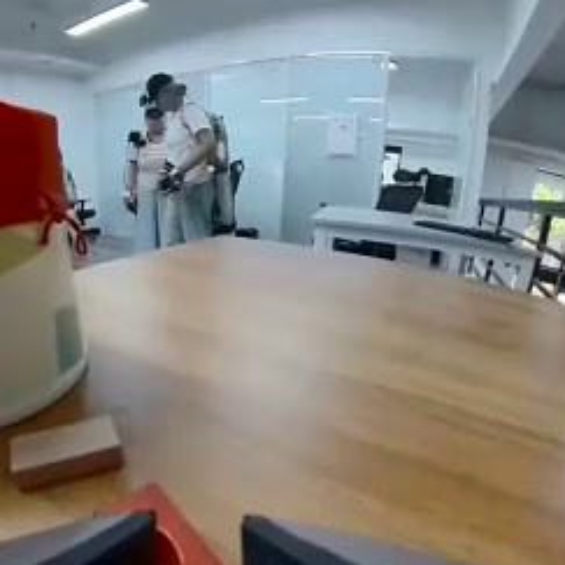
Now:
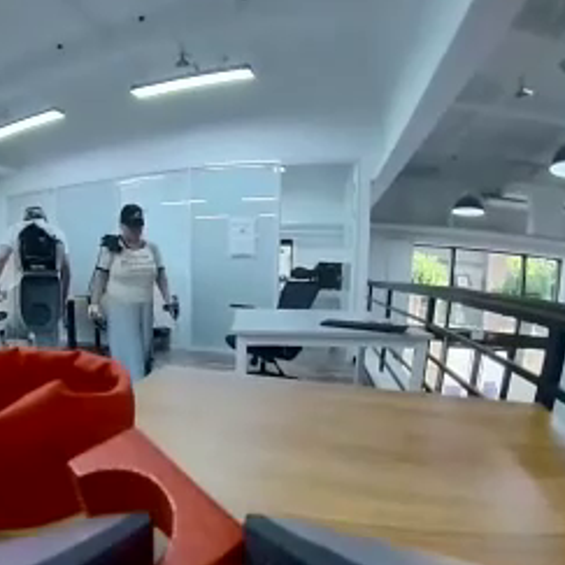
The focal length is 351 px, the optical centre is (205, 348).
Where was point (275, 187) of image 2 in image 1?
[382, 84]
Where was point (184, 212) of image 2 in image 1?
[282, 110]
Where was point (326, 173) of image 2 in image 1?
[441, 74]
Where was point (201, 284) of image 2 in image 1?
[294, 185]
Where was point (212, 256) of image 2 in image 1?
[309, 157]
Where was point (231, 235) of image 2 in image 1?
[330, 133]
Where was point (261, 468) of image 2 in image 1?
[281, 318]
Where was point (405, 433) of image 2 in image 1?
[484, 319]
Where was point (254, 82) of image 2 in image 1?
out of view
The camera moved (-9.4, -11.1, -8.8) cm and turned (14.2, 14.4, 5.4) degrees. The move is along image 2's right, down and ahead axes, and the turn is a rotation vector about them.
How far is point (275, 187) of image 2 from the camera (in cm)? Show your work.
Match in image 1: (382, 84)
Lens distortion: too large to triangulate
Depth by eye ~ 374.9 cm
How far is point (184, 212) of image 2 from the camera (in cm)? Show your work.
Match in image 1: (282, 110)
Lens distortion: too large to triangulate
Depth by eye ~ 410.6 cm
